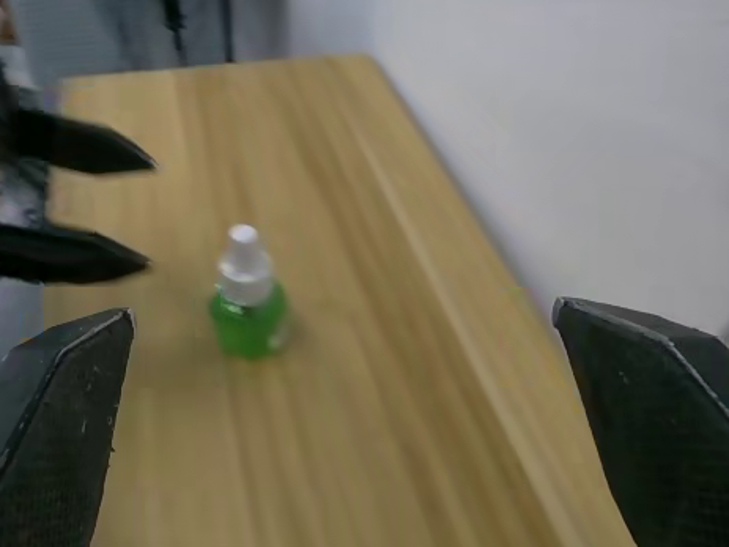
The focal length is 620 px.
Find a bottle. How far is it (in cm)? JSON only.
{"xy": [249, 301], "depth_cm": 32.4}
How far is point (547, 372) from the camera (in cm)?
33.9
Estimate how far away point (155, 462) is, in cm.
30.2
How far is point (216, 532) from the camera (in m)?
0.280
